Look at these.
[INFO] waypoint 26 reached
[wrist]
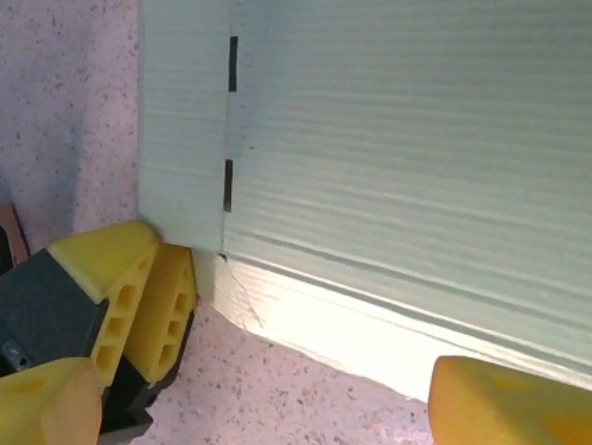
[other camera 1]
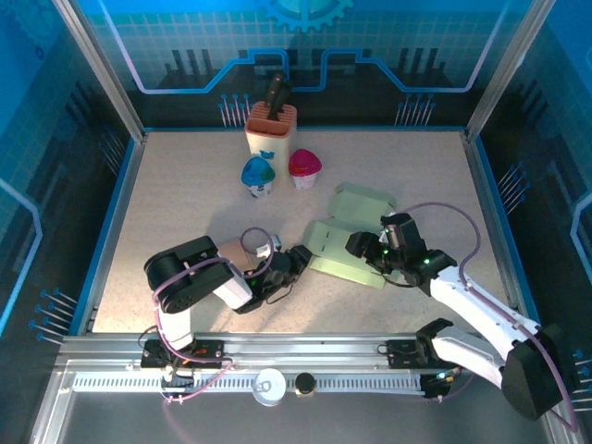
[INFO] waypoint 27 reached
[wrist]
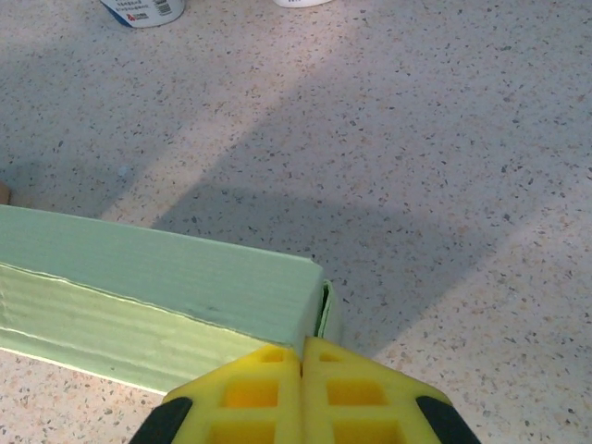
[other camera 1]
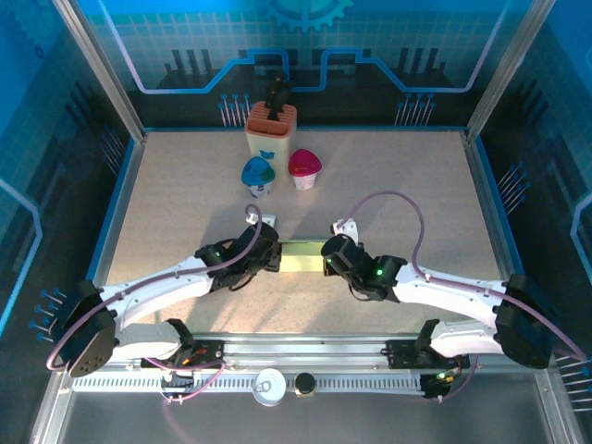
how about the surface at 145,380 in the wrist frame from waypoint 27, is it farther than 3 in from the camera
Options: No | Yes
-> Yes
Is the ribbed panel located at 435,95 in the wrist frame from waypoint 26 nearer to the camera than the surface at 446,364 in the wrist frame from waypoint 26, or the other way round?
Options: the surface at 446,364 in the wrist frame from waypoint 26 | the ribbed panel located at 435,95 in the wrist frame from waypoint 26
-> the surface at 446,364 in the wrist frame from waypoint 26
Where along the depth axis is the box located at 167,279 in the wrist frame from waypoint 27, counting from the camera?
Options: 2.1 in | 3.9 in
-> 3.9 in
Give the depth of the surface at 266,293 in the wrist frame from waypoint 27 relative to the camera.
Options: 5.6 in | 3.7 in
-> 3.7 in
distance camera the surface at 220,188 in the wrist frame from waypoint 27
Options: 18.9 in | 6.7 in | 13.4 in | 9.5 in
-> 9.5 in
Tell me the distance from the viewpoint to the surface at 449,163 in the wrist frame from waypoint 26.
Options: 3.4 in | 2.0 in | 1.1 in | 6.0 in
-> 6.0 in
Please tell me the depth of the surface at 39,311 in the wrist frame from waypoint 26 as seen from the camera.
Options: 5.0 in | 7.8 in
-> 7.8 in
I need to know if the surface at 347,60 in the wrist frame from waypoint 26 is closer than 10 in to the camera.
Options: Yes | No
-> Yes
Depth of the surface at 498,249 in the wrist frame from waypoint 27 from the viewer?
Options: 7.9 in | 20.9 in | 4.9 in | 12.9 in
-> 7.9 in
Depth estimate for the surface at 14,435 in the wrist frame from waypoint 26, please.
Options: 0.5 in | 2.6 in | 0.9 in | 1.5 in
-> 2.6 in
